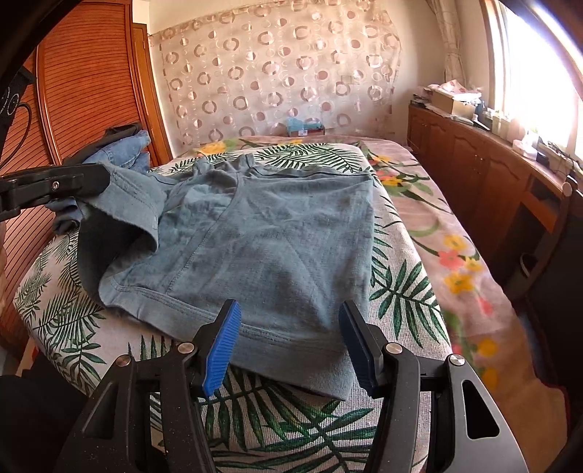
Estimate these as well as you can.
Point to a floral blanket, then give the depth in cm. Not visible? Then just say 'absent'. x=456, y=255, 49 cm
